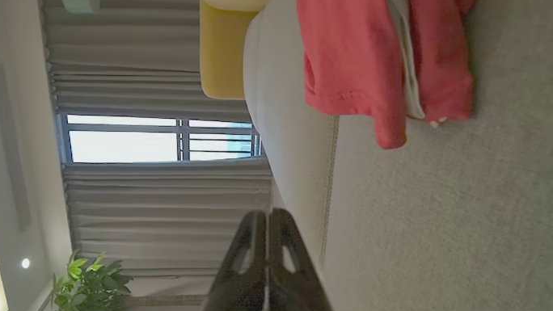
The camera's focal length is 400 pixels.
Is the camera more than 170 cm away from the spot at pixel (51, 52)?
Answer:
yes
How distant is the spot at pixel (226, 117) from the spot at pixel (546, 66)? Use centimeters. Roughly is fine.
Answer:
Roughly 377 cm.
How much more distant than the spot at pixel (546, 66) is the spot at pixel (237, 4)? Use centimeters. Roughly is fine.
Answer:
190 cm behind.
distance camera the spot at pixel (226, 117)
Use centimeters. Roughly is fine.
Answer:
It's about 386 cm away.
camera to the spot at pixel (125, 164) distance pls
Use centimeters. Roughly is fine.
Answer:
Looks like 389 cm.
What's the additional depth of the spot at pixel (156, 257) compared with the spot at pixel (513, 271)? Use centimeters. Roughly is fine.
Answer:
The spot at pixel (156, 257) is 401 cm farther back.
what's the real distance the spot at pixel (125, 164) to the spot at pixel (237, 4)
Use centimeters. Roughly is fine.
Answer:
Estimated: 240 cm.
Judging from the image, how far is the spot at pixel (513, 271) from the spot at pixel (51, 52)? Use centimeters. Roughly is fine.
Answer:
Close to 406 cm.
